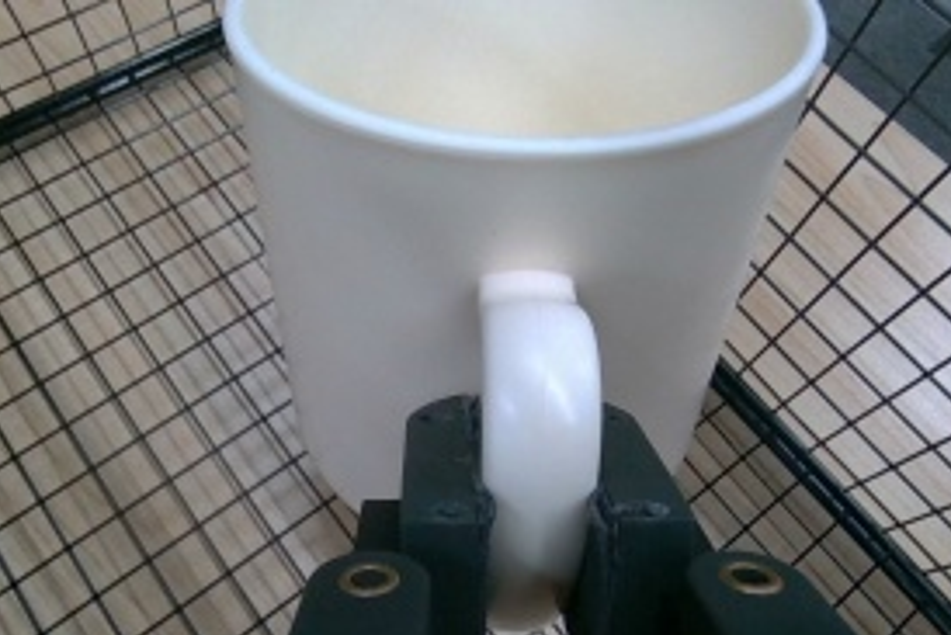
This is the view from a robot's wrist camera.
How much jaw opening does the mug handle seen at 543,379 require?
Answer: 0.012 m
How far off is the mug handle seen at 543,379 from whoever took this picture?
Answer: 0.078 m
